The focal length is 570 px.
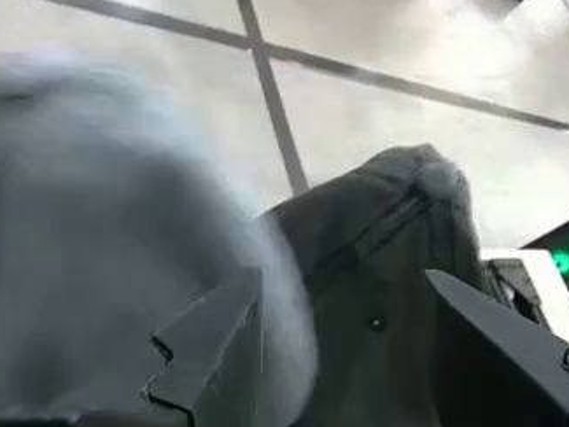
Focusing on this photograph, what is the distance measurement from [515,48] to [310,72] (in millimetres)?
2180

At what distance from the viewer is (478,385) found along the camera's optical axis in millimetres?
77

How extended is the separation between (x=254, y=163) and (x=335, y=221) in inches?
66.73

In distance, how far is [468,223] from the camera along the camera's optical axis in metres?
0.258

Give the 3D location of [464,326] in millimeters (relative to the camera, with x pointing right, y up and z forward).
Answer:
(26, -16, 81)

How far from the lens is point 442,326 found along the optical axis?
90 mm

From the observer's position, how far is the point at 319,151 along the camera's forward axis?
7.001 ft

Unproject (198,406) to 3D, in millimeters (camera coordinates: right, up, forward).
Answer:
(-9, -21, 61)

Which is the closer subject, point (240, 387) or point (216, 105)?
point (240, 387)

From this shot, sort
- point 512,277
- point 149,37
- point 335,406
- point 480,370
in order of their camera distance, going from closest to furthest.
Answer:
point 480,370, point 335,406, point 512,277, point 149,37

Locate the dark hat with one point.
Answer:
(382, 261)

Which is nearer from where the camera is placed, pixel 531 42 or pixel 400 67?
pixel 400 67

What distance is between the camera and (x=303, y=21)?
8.427 ft

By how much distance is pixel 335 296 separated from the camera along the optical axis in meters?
0.249

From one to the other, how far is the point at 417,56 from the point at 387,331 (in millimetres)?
2967

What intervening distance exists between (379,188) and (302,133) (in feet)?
6.212

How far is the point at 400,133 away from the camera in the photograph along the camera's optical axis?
8.192 feet

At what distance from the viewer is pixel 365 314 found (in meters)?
0.248
